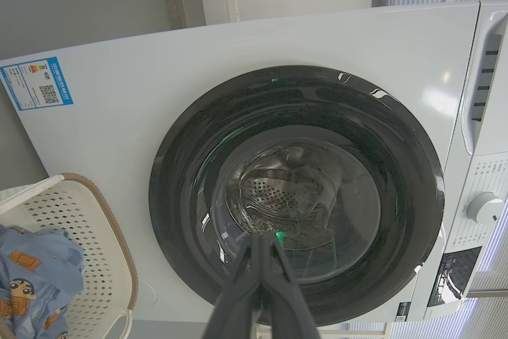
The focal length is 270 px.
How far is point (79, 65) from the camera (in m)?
0.373
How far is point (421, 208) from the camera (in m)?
0.411
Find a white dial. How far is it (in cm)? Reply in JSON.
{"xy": [485, 208], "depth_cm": 43.1}
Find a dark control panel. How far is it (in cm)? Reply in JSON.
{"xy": [453, 275], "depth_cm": 52.4}
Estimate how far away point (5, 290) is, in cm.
33.4
